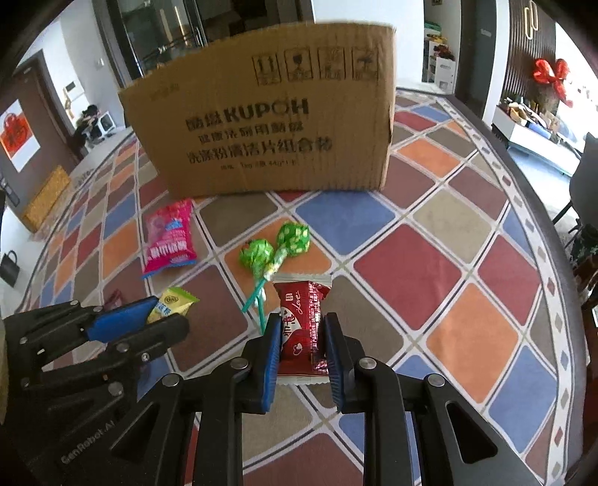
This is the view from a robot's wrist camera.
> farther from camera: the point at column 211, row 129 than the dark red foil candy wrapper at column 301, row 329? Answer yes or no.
yes
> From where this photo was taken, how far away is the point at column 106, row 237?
Around 235 millimeters.
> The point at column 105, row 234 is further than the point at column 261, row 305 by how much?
About 90 millimeters.
